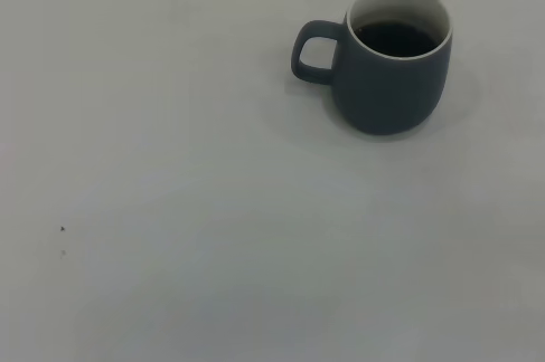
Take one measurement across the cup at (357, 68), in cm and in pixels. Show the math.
Real size ≈ 13.0 cm
Opposite edges: (291, 68), (448, 68)
Size in the image = 448 − 291 = 157 px
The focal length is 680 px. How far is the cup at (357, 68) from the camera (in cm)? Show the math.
Depth = focal length × real size ÷ size in the image = 680 × 13.0 ÷ 157 = 56.3 cm
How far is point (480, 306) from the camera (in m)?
0.512
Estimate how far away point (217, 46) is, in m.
0.623
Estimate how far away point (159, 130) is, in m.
0.581
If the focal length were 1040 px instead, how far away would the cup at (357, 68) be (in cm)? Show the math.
Depth = focal length × real size ÷ size in the image = 1040 × 13.0 ÷ 157 = 86.1 cm
